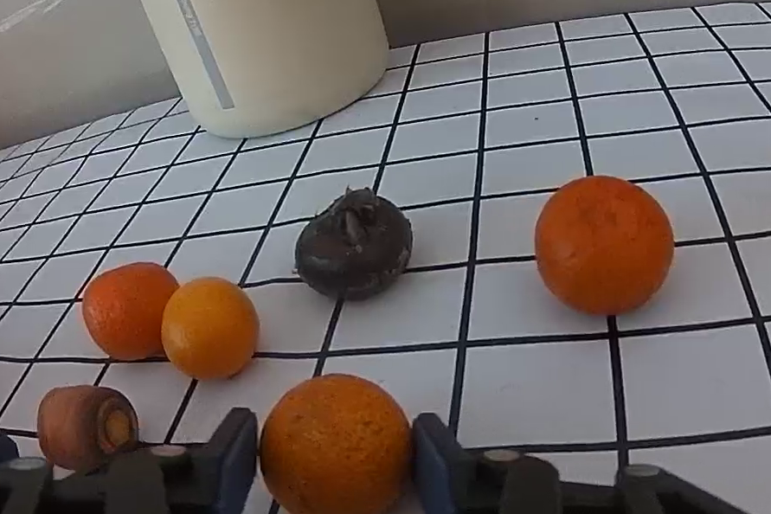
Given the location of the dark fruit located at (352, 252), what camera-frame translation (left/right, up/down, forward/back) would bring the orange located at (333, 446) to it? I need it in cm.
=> Right 0.6 centimeters, up 4.2 centimeters and forward 9.6 centimeters.
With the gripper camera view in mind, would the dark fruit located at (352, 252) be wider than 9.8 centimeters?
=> Nope.
